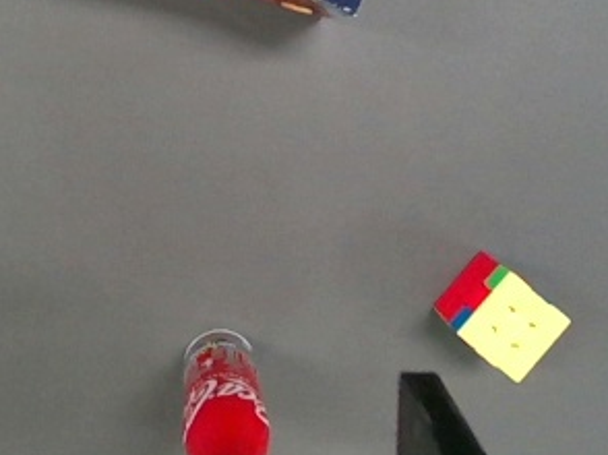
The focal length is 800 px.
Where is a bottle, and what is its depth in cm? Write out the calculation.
Location: (226, 425)
Endpoints: (185, 434), (269, 434)
Size in pixels = 269 - 185 = 84 px
Actual size ≈ 5.1 cm
Depth = focal length × actual size / size in pixels = 800 × 5.1 / 84 = 48.6 cm
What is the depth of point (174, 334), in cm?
58.3
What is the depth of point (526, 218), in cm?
58.7
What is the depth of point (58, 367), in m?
0.58
